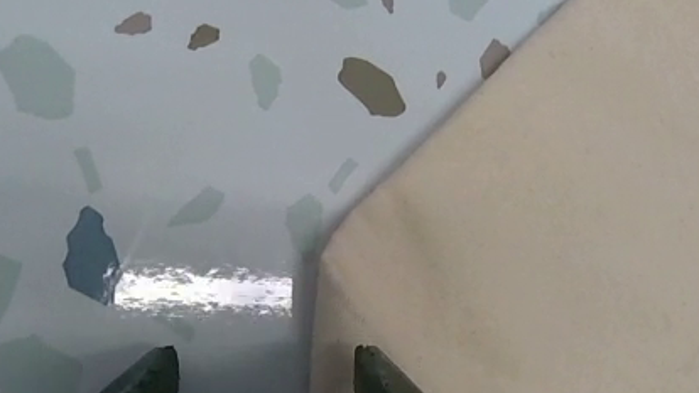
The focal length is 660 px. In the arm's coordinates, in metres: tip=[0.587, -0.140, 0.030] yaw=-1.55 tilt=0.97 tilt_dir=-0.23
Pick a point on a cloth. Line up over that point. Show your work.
Cloth: pixel (593, 263)
Going straight down, the gripper lands at: (252, 353)
Offset right in the image ≈ 0.107 m
Offset up in the image ≈ 0.024 m
Image right, in the arm's axes = (cos(yaw), sin(yaw)) = (cos(-1.55), sin(-1.55)) = (0.021, -1.000)
Image up, in the arm's axes = (-sin(yaw), cos(yaw)) = (1.000, 0.021)
Move = offset right · image right + offset up · image up = 0.107 · (0.021, -1.000) + 0.024 · (1.000, 0.021) = (0.026, -0.106) m
Target = tip + move = (0.587, -0.140) + (0.026, -0.106) = (0.613, -0.246) m
Distance to move = √(0.026² + (-0.106)²) = 0.109 m
Lined up already (within 0.02 m)? 0.109 ≥ 0.02, so no
